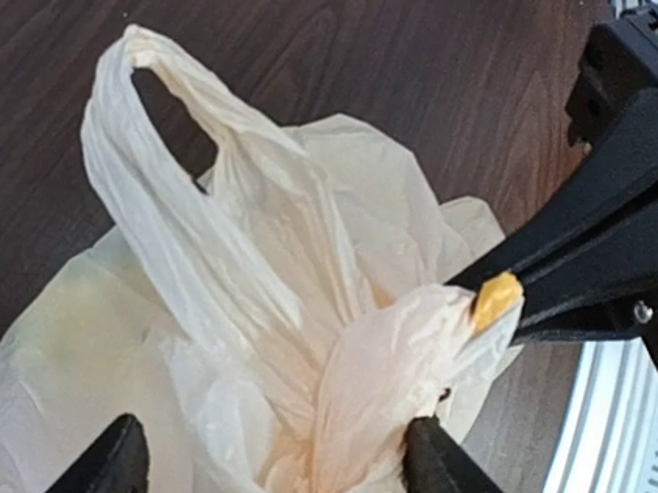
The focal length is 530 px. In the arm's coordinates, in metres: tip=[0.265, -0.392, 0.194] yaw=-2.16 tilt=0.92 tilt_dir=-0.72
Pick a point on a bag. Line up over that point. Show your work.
Bag: at (264, 312)
Where the gripper would land: (260, 441)
Offset right in the image ≈ 0.000 m
Offset up in the image ≈ 0.031 m
Image right, in the arm's axes = (cos(yaw), sin(yaw)) = (cos(-2.16), sin(-2.16)) = (-0.556, -0.831)
Image up, in the arm's axes = (-sin(yaw), cos(yaw)) = (0.831, -0.556)
Move = offset right × image right + offset up × image up = 0.000 × (-0.556, -0.831) + 0.031 × (0.831, -0.556) = (0.026, -0.017) m
New position = tip + move = (0.265, -0.392) + (0.026, -0.017) = (0.291, -0.409) m
Distance to move = √(0.026² + (-0.017)²) = 0.031 m
Lined up to begin with (within 0.02 m)? 0.031 ≥ 0.02, so no
